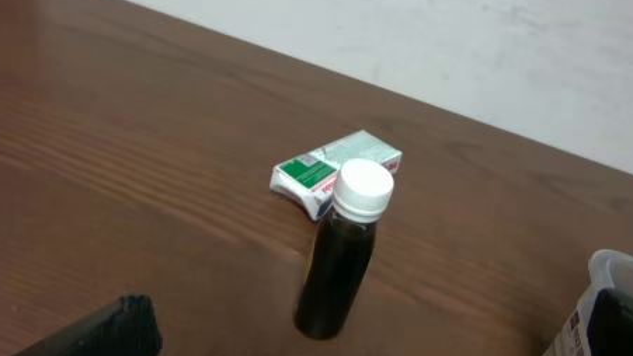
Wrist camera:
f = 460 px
Query: How wide is the dark bottle located at (364, 185), so I know how far to open the claw?
1) 1.2 inches 2) 9.4 inches 3) 2.4 inches 4) 4.8 inches
Result: 1
Query: Depth of the dark bottle located at (364, 185) from the viewer?
1) 18.8 inches 2) 9.1 inches
Result: 2
